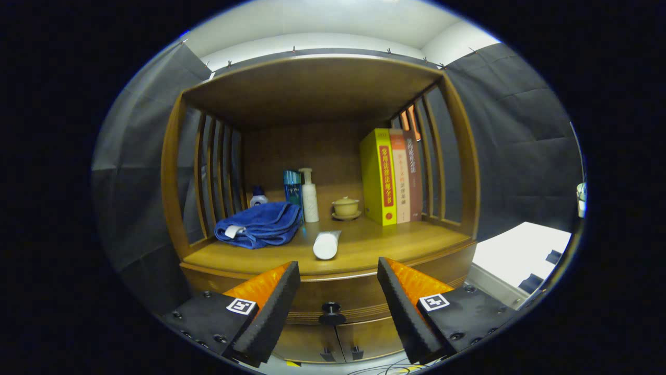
Could you check which is nearer to the camera, the blue towel at pixel (261, 225) or the lidded cup at pixel (346, 207)? Answer: The blue towel
Could you check which is nearer to the camera, the point at (287, 112) or the point at (274, 183)? Answer: The point at (287, 112)
Could you check which is nearer to the camera, the point at (206, 170) or the point at (207, 269)? Answer: The point at (207, 269)
I'm wondering how far the lidded cup at pixel (346, 207) is from the point at (399, 220). (in cm) Answer: About 17.1cm
Give the depth of the point at (399, 220) relative to the camera. (in cm) Answer: About 44.5cm
The point at (376, 141) is how far from the camera in cm? Answer: About 44.1cm
The blue towel at pixel (261, 225) from the point at (206, 170), distance in cm? Answer: About 23.8cm
